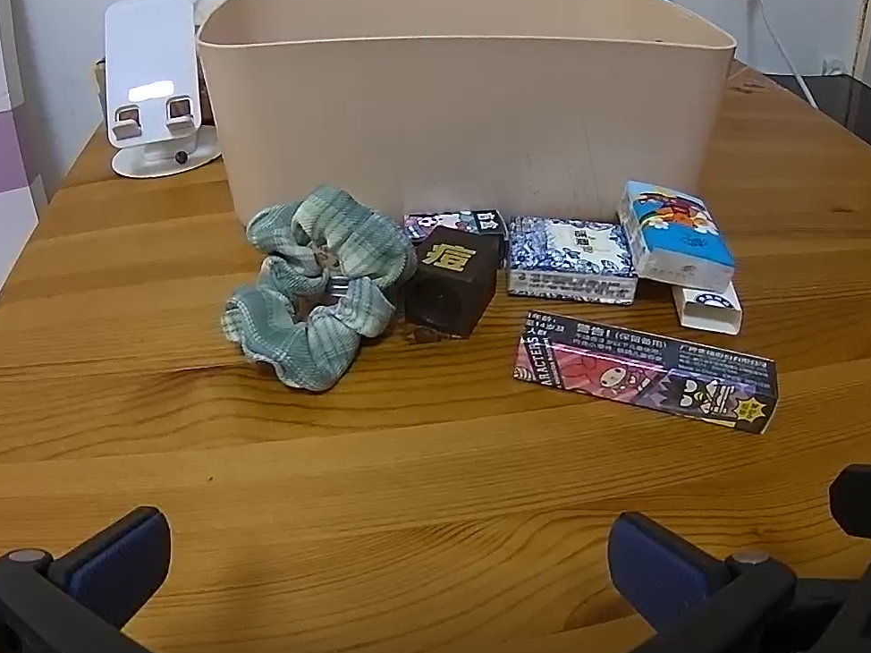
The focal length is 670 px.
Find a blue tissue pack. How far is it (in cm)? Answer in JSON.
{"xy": [675, 229], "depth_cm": 30.4}
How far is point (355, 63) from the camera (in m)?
0.29
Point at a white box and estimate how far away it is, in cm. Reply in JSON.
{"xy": [711, 305], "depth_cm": 29.9}
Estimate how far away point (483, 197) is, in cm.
34.7
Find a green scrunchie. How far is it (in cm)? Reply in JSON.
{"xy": [307, 296], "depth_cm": 30.1}
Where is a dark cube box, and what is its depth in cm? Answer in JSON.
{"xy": [450, 280], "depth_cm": 29.3}
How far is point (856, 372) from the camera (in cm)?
28.1
